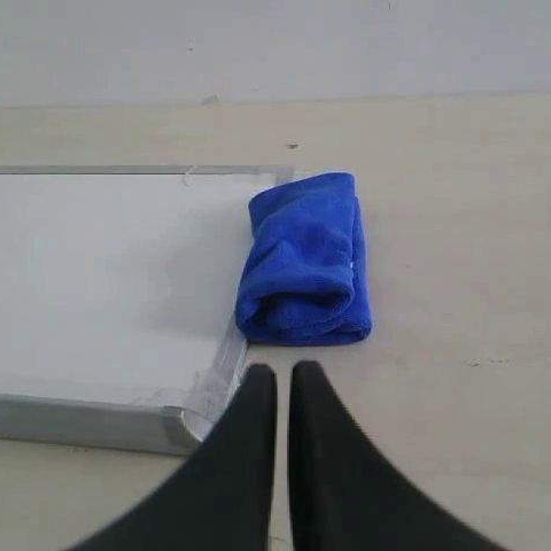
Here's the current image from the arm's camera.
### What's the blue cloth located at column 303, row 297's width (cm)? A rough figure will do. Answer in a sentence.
In reality, the blue cloth located at column 303, row 297 is 9 cm wide.

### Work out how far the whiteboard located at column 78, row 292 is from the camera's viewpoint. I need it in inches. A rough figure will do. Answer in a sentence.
The distance between the lens and the whiteboard located at column 78, row 292 is 16 in.

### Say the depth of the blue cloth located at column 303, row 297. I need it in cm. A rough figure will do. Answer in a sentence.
The range from the camera to the blue cloth located at column 303, row 297 is 35 cm.

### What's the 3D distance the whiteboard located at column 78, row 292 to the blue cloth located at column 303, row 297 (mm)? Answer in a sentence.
The 3D distance between the whiteboard located at column 78, row 292 and the blue cloth located at column 303, row 297 comes to 177 mm.

